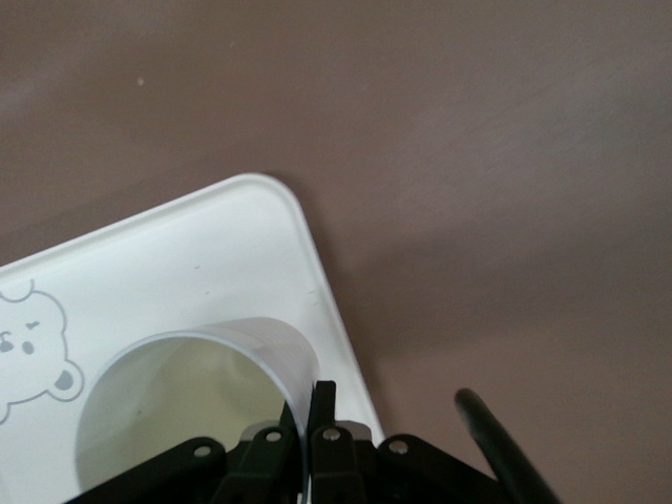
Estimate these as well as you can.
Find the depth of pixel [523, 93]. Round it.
~24 cm.
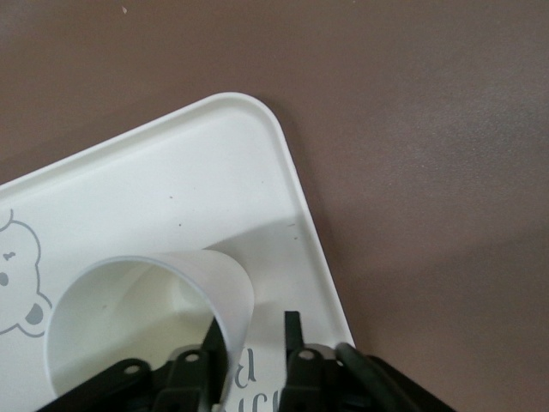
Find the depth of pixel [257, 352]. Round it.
~20 cm.
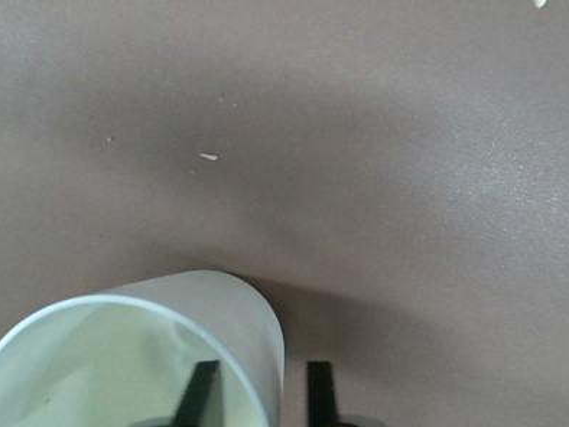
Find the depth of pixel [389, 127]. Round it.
~19 cm.
